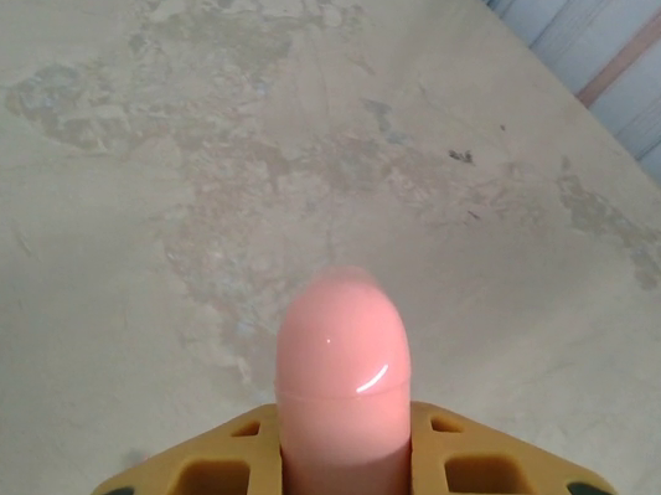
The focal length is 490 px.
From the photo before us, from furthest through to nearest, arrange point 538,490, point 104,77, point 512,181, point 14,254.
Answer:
point 512,181 > point 104,77 > point 14,254 > point 538,490

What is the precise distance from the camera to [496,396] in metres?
0.32

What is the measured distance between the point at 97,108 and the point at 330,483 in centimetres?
31.7

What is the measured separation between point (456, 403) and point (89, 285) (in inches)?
8.85

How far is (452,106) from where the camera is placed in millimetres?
509

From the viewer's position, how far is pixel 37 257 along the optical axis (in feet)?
0.82

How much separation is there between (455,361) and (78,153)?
272 millimetres

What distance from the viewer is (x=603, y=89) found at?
27.43 inches

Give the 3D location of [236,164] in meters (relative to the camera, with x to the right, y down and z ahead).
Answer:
(-0.065, -0.058, 0.339)

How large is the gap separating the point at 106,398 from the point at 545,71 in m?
0.68

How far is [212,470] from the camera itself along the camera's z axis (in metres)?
0.07

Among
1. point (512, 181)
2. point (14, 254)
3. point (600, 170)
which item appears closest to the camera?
point (14, 254)

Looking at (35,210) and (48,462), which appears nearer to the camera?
(48,462)

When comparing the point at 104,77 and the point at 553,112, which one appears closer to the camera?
the point at 104,77

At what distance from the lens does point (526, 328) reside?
14.41 inches

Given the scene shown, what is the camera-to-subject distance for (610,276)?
1.487 ft

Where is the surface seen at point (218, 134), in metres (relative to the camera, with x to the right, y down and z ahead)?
(-0.080, -0.081, 0.349)

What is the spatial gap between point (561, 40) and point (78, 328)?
76.1cm

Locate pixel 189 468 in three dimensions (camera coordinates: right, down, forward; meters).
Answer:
(-0.021, 0.033, 0.072)

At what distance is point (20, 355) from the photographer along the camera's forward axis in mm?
221

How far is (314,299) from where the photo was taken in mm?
74

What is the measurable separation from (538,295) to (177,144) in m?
0.30

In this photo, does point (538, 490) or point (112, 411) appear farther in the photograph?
point (112, 411)
